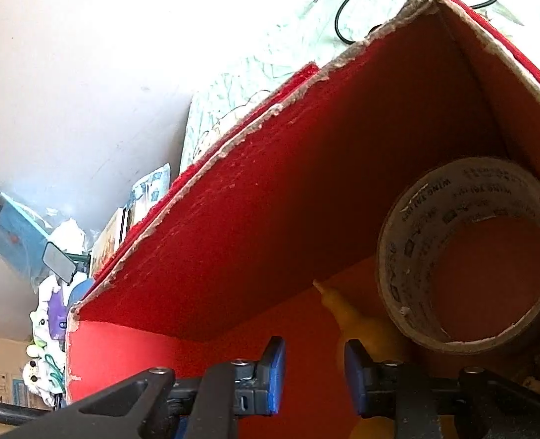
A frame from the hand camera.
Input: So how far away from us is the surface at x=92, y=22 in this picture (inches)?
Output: 15.6in
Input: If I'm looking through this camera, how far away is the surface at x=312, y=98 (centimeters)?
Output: 11.4cm
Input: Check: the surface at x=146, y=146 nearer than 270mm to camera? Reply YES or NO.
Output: NO
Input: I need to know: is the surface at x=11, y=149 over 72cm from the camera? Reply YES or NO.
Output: NO
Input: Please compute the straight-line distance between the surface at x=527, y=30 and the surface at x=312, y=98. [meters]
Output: 0.183m
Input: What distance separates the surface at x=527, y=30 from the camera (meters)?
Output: 0.172m
